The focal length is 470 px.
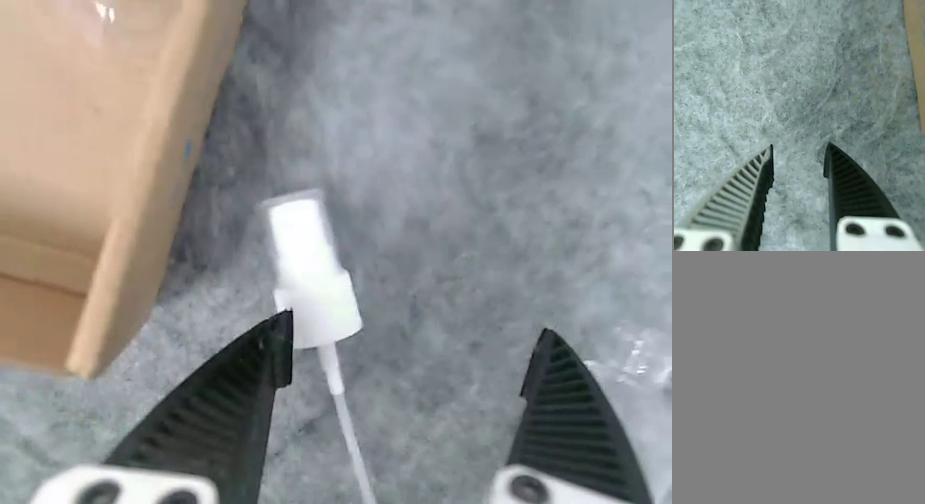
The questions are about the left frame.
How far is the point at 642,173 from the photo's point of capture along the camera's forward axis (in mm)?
161

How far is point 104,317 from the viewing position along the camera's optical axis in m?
0.086

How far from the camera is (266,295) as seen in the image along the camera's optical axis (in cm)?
14.5

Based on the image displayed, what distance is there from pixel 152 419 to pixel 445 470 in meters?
0.109

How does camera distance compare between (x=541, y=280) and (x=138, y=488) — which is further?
(x=541, y=280)

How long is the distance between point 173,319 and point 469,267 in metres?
0.094

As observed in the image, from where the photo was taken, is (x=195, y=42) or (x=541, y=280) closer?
(x=195, y=42)

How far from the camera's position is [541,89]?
0.500ft

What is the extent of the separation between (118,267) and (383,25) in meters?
0.104

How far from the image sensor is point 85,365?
0.285 ft

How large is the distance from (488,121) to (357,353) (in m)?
0.085

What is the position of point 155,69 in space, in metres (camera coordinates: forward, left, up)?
(0.134, 0.053, 0.052)

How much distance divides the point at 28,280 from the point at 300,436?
9.2 cm

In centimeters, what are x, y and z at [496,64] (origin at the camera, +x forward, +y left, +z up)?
(14.9, -4.8, 5.9)

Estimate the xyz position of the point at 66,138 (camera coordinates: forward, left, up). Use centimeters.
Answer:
(13.2, 7.7, 3.2)

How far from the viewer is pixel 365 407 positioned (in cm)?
15.4

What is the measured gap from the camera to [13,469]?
5.47 inches

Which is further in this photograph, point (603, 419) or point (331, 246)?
point (331, 246)

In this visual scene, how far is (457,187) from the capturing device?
0.151 meters

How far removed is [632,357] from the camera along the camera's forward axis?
0.550ft

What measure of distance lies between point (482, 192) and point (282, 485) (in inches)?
4.48
